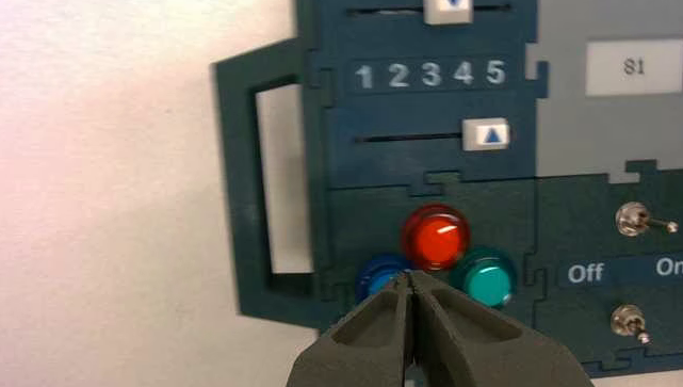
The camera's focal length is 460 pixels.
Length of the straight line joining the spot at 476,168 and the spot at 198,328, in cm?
approximately 20.9 cm
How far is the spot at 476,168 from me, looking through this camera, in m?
approximately 0.221 m
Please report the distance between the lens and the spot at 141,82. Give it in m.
approximately 0.290 m
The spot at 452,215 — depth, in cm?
approximately 21.7 cm
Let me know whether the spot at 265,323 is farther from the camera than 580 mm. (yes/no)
no
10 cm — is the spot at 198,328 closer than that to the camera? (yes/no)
no
